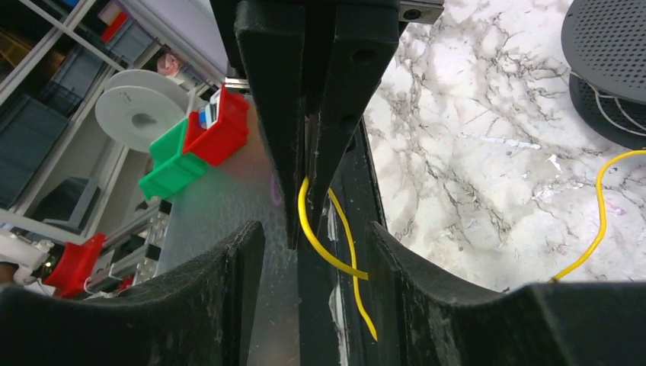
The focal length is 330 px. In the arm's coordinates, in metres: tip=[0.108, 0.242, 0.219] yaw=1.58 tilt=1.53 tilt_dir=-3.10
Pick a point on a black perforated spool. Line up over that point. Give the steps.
Black perforated spool: pixel (604, 24)
Spot straight below the gripper: (459, 325)
Error right in the picture ≈ 0.186 m
Error up in the picture ≈ 0.188 m
Picture right, in the arm's axes = (cos(yaw), sin(yaw)) = (cos(1.58), sin(1.58)) = (-0.009, 1.000)
Picture up, in the arm's axes = (-sin(yaw), cos(yaw)) = (-1.000, -0.009)
Move = error right · picture right + error up · picture up = 0.186 · (-0.009, 1.000) + 0.188 · (-1.000, -0.009) = (-0.190, 0.184) m
Goal = tip + move = (0.108, 0.242) + (-0.190, 0.184) = (-0.082, 0.426) m
Distance to move = √((-0.190)² + 0.184²) = 0.264 m
Lined up to begin with (within 0.02 m)? 0.264 ≥ 0.02, so no
